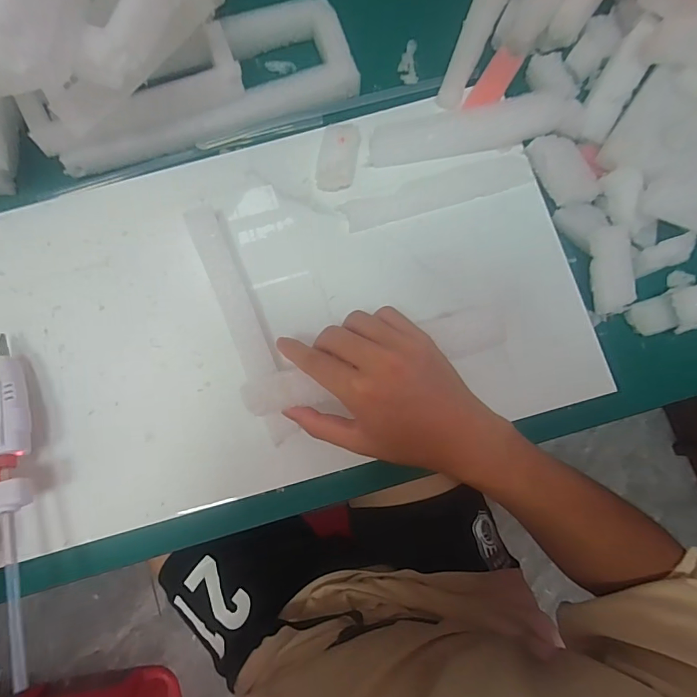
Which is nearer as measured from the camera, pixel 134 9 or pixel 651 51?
pixel 134 9

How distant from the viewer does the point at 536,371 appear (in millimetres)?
383

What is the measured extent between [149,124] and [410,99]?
0.237m

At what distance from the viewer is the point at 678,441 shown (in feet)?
3.815

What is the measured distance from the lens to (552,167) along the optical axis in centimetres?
41.8

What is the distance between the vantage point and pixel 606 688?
262mm

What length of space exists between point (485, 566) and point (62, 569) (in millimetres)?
403

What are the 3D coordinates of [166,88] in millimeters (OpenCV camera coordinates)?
(-158, -218, 387)

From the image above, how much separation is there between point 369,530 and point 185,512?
0.271 meters

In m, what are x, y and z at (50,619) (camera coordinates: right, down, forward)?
(-0.729, 0.664, 0.964)

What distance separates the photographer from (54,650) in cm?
94.0

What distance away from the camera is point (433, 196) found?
42.0 centimetres

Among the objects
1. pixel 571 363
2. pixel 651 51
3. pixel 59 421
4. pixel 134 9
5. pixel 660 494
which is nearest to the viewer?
pixel 134 9

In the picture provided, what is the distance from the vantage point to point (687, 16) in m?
0.418

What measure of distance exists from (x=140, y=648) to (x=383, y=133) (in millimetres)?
1194

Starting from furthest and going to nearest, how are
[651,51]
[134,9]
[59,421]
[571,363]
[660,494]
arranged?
[660,494] → [651,51] → [571,363] → [59,421] → [134,9]

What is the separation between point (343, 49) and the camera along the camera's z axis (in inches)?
16.63

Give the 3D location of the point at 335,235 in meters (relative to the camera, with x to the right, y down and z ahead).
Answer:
(-0.014, -0.097, 0.403)

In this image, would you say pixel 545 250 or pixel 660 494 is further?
pixel 660 494

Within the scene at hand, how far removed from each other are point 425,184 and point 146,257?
25.6 cm

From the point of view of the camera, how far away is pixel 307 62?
17.77 inches

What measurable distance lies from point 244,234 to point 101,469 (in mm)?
233

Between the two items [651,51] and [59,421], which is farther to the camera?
[651,51]
